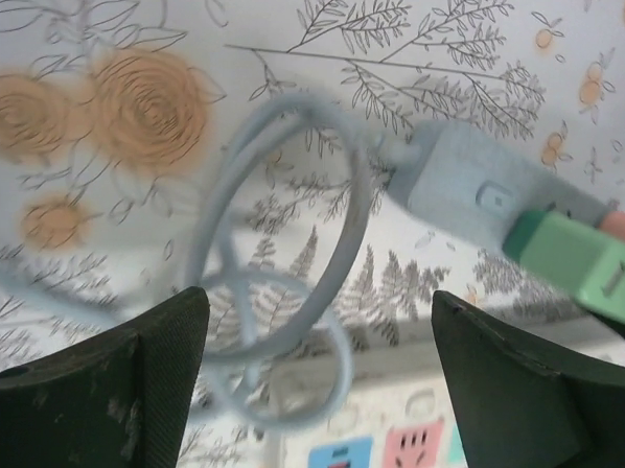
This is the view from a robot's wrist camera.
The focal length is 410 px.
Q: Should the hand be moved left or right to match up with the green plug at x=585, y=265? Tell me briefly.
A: My answer: right.
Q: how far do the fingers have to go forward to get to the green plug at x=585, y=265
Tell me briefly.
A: 0.9 cm or so.
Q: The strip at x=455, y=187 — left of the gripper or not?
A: nope
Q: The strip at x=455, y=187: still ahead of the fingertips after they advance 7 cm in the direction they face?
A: nope
